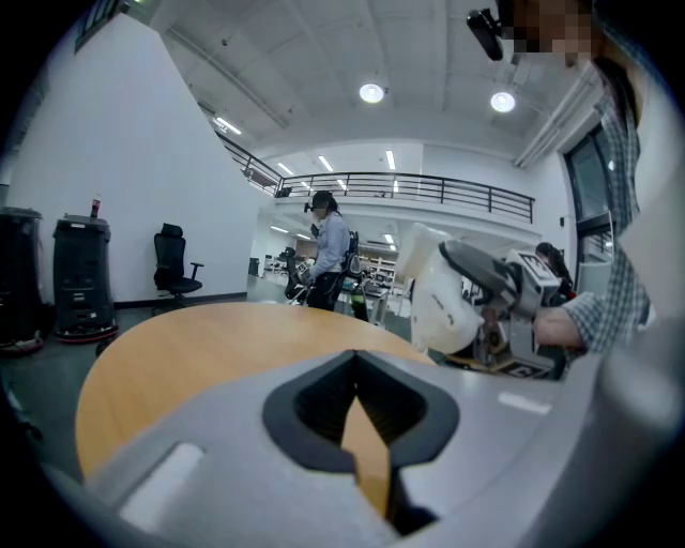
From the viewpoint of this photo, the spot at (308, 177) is 409 cm away.
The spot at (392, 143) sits 361 cm from the camera.
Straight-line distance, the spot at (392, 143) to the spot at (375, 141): 57 cm.
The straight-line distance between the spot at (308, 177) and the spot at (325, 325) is 459 cm.
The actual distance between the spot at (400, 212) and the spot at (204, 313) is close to 342 cm.
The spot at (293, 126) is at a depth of 359 cm.
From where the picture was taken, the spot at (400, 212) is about 313 cm away.
